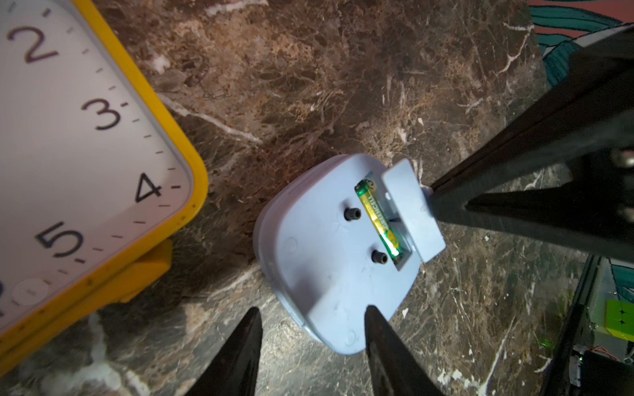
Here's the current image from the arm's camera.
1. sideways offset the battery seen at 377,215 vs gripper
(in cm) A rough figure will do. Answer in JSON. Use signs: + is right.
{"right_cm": 4}
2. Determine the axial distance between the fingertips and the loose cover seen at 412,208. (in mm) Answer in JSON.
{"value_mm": 41}
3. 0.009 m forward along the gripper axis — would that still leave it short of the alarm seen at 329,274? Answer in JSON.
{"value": true}
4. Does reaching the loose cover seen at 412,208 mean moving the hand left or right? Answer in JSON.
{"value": "right"}
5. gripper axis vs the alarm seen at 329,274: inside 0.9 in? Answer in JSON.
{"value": true}
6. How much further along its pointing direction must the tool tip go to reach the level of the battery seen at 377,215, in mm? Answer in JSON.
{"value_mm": 46}
